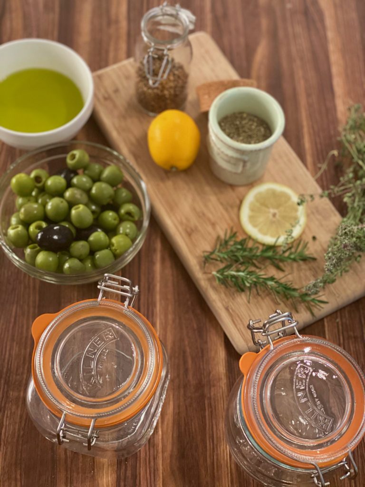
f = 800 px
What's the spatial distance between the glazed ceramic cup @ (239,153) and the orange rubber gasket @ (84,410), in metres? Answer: Approx. 0.267 m.
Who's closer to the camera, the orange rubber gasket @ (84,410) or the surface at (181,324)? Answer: The orange rubber gasket @ (84,410).
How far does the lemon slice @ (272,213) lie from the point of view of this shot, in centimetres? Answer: Approx. 73.8 cm.
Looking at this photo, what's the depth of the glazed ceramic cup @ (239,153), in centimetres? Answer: Approx. 71.2 cm.
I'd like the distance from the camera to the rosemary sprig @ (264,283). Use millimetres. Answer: Approx. 710 mm.
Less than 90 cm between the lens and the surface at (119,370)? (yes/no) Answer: Yes.
